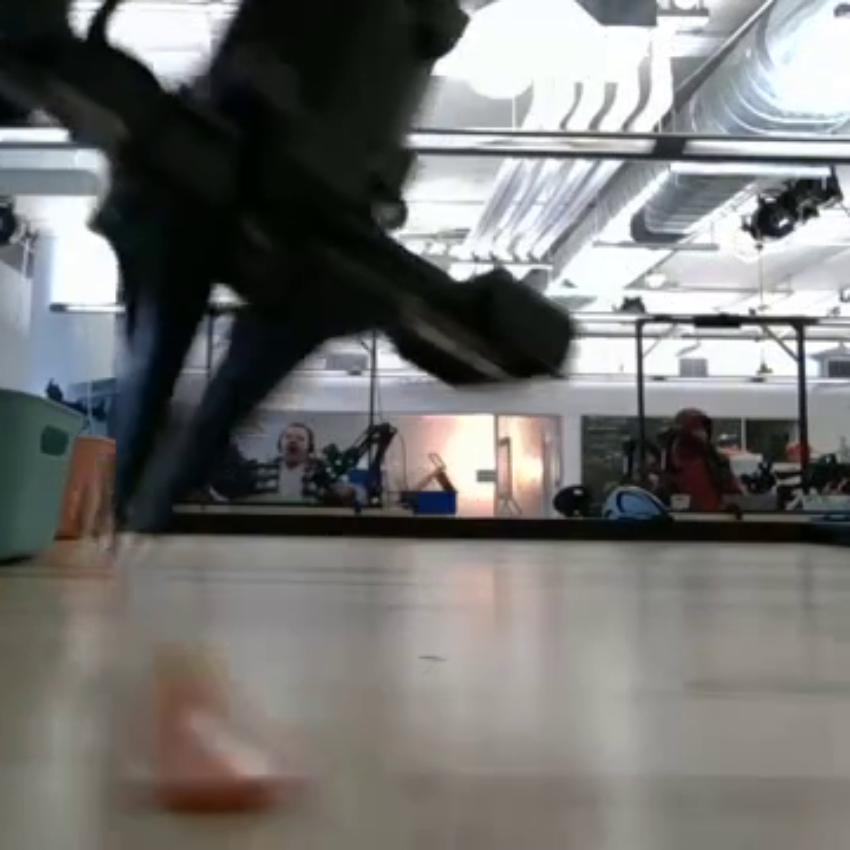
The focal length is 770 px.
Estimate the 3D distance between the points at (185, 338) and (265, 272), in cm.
10.3
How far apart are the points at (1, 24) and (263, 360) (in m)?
0.081
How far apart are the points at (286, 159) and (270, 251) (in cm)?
6.0
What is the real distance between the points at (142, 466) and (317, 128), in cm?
8.6
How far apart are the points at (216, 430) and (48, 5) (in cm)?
9.1
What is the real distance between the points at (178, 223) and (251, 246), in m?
0.094
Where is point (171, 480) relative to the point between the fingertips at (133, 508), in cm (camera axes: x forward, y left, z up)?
-0.4, -1.0, 0.7
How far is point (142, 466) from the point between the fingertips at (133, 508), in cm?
1.4
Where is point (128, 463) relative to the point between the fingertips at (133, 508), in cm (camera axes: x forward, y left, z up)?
-0.9, -0.1, 1.1
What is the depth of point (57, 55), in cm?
17.2
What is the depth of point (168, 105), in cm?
16.6
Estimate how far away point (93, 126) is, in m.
0.180
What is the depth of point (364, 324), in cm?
18.0
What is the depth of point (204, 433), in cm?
17.6
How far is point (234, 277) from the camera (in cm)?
26.8
